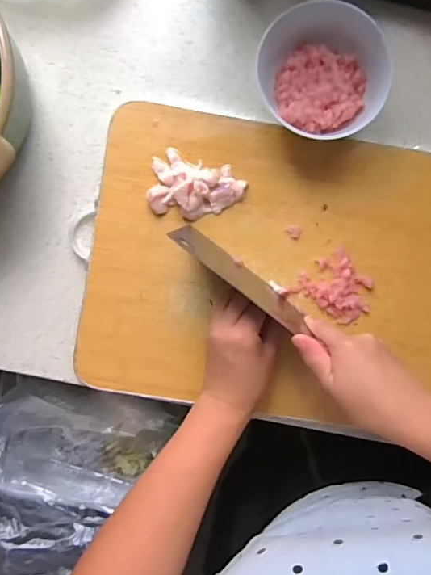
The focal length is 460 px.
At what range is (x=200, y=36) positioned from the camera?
48.8 cm

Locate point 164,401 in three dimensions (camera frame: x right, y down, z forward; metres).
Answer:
(-0.051, 0.120, 0.497)

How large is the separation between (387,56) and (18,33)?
1.206 ft

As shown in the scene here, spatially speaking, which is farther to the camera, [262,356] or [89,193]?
[89,193]

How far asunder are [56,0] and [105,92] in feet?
0.330

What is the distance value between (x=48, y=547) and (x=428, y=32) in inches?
26.93

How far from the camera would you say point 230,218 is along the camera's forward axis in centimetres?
48.2

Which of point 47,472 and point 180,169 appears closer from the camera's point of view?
point 180,169

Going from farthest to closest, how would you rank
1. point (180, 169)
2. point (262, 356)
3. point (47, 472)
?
1. point (47, 472)
2. point (180, 169)
3. point (262, 356)

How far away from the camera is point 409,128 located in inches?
18.45

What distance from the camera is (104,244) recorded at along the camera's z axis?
487mm

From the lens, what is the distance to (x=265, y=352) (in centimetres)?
43.3

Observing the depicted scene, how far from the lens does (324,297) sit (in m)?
0.464

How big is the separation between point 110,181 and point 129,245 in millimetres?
68

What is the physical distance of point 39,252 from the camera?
51.1cm

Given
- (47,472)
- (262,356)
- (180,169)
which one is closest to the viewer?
(262,356)

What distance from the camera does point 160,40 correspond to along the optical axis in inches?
19.35

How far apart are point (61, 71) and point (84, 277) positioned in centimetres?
21.3

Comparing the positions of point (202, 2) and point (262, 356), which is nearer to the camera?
point (262, 356)

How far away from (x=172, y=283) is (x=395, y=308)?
0.234m

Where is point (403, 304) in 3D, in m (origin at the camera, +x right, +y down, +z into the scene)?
(0.198, 0.017, 0.465)

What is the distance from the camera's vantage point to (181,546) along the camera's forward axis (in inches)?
14.69

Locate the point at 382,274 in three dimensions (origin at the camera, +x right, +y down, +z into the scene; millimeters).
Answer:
(176, -13, 465)
